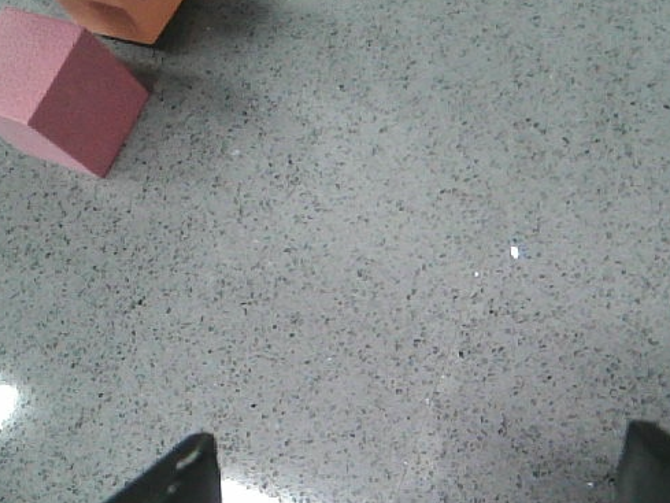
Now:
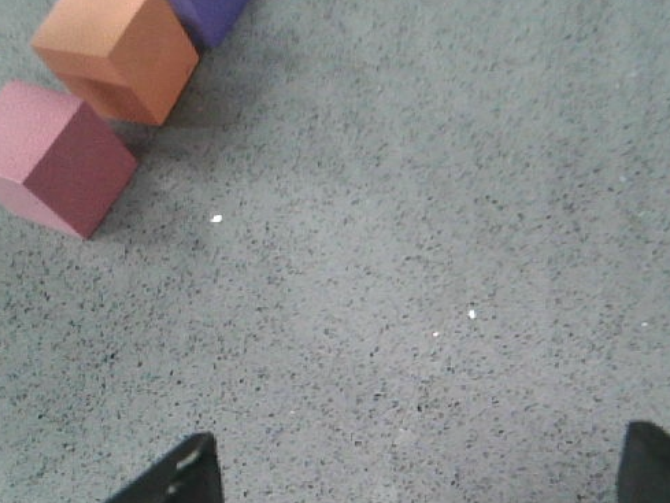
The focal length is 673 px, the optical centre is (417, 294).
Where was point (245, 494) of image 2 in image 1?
[287, 443]
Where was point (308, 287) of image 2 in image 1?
[338, 225]
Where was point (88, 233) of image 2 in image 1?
[102, 172]
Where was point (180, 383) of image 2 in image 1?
[211, 329]
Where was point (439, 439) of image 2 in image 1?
[483, 386]
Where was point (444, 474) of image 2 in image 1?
[490, 423]
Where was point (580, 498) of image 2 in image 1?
hidden
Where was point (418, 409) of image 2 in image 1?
[460, 354]
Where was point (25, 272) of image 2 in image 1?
[42, 214]
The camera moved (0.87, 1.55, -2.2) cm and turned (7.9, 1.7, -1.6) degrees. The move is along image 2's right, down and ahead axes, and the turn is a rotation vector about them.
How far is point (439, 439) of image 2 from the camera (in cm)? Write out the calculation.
Match in image 1: (483, 386)
Lens distortion: small
With the camera's turn undone = (483, 386) rotated by (-7.9, -1.7, 1.6) degrees = (461, 484)
Disparity in y = 484 - 439 = 45 px
Pixels from centre = 484 - 294 = 190 px
Depth = (focal length * move down - pixels from centre * move ahead) / disparity = (673 * 1.55 - 190 * (-2.2)) / 45 = (1043.15 - (-418)) / 45 = 1461.15 / 45 = 32.5 cm
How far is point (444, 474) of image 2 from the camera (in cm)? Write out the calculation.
Match in image 1: (490, 423)
Lens distortion: small
With the camera's turn undone = (490, 423) rotated by (-7.9, -1.7, 1.6) degrees = (467, 524)
Disparity in y = 524 - 474 = 50 px
Pixels from centre = 524 - 294 = 230 px
Depth = (focal length * move down - pixels from centre * move ahead) / disparity = (673 * 1.55 - 230 * (-2.2)) / 50 = (1043.15 - (-506)) / 50 = 1549.15 / 50 = 31.0 cm
